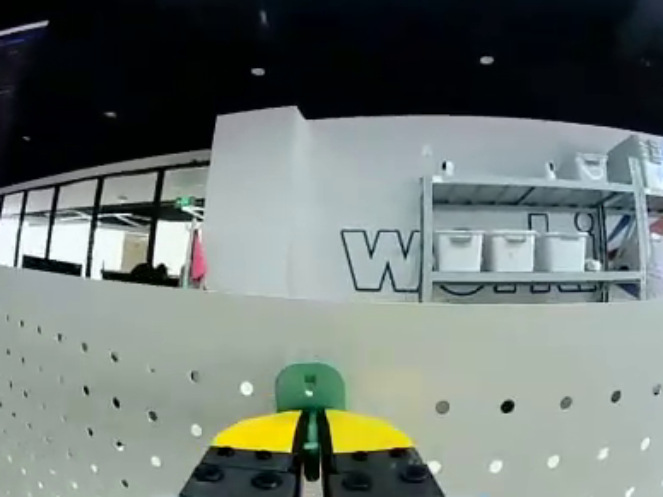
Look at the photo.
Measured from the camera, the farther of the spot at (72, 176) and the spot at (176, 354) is the spot at (72, 176).
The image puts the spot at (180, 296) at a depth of 5.9 inches.
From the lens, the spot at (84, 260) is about 145.9 inches away.
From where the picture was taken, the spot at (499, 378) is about 4.7 inches away.
